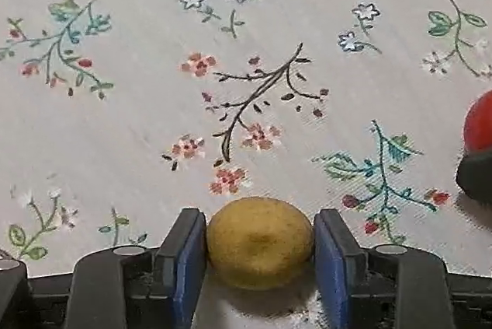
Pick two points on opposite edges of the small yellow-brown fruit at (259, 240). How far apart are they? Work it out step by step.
True size ≈ 2.5 cm
Opposite edges: (259, 197), (259, 291)
Apparent size = 291 − 197 = 94 px
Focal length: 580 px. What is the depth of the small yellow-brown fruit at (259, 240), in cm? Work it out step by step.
Depth = focal length × true size / apparent size = 580 × 2.5 / 94 = 15.4 cm
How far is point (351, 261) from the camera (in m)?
0.115
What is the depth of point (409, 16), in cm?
20.3
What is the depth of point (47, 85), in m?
0.196
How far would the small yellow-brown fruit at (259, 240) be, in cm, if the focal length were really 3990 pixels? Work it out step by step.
Depth = focal length × true size / apparent size = 3990 × 2.5 / 94 = 106.1 cm
